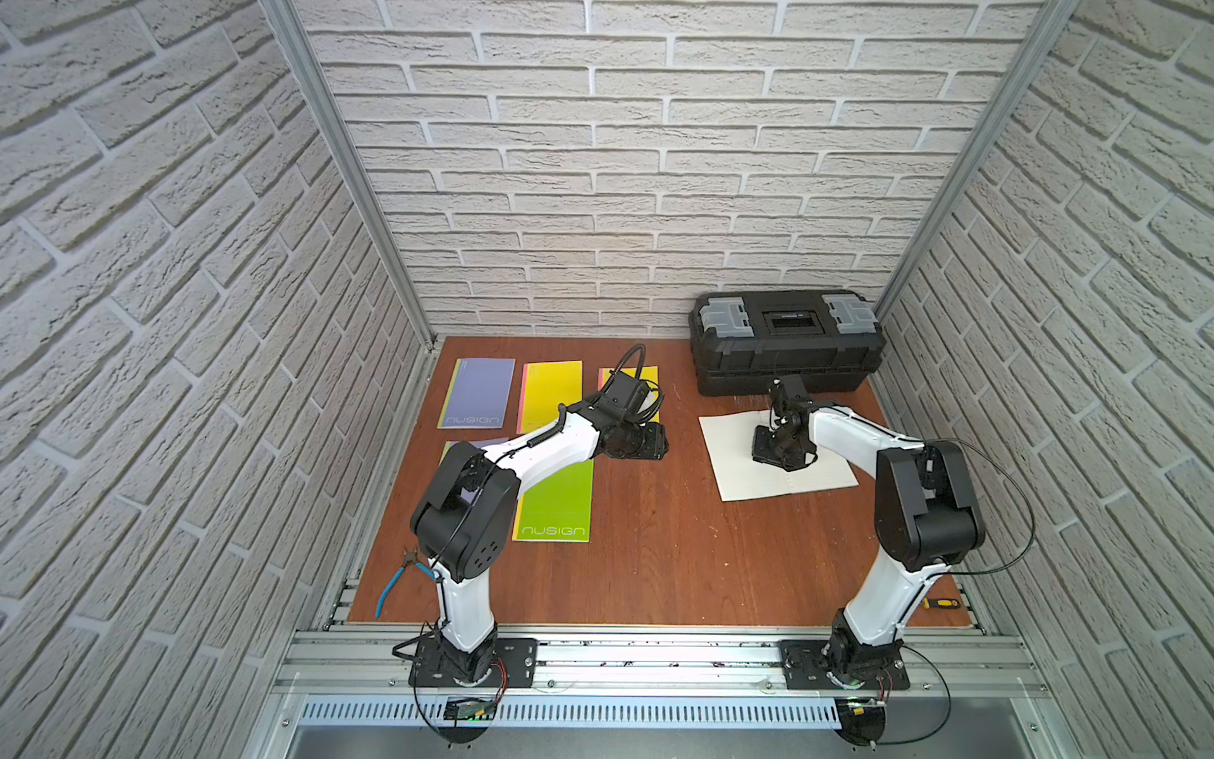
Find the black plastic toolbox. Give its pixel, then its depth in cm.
(743, 341), 99.5 cm
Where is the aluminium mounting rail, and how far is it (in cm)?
(977, 662), 77.6 cm
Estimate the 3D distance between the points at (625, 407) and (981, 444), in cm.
68.9
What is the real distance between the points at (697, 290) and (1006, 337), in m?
0.622
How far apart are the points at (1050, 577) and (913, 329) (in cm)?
55.5
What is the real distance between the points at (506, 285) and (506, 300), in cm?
4.6
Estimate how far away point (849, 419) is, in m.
0.655
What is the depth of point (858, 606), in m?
0.647
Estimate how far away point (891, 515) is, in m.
0.524
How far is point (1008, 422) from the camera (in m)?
0.799
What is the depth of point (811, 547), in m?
0.889
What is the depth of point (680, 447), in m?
1.028
